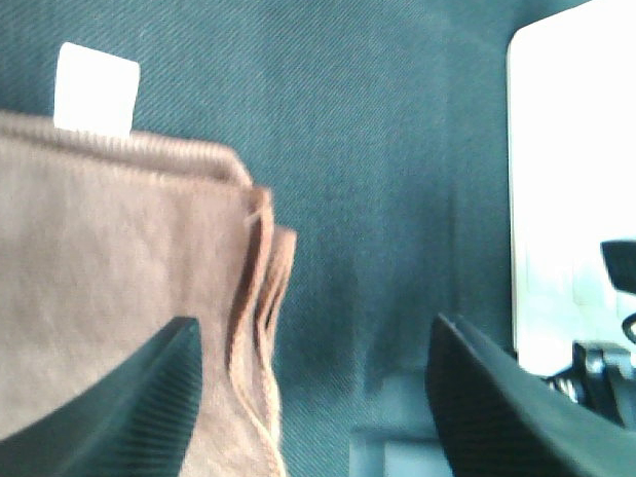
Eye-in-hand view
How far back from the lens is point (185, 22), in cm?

20.0

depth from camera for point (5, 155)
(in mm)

158

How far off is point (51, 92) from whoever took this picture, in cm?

16.7

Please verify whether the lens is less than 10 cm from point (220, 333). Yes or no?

No

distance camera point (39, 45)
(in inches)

6.4

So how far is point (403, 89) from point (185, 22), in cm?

14.4

